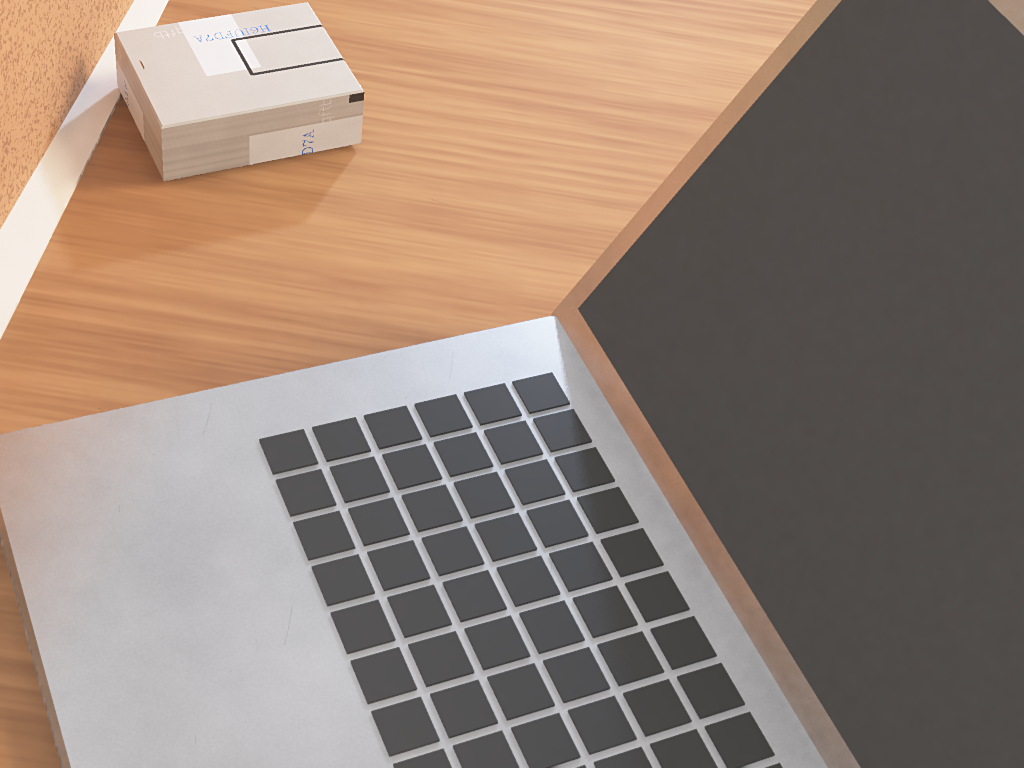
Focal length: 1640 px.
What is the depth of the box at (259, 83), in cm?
68.0
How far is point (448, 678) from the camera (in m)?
0.51
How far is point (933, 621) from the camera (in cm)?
48.4
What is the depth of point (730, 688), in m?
0.52
